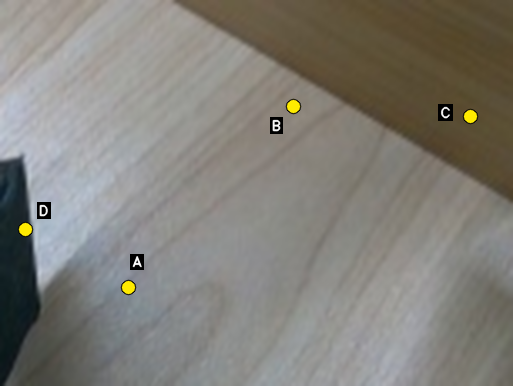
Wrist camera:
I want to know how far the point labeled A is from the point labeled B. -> Somewhere around 4.0 centimeters.
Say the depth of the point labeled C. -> 10.3 centimeters, roughly.
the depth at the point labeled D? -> Around 9.0 centimeters.
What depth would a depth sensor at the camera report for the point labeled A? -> About 10.3 centimeters from the camera.
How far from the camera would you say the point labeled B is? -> Around 11.8 centimeters.
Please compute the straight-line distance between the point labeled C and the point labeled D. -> Looks like 6.2 centimeters.
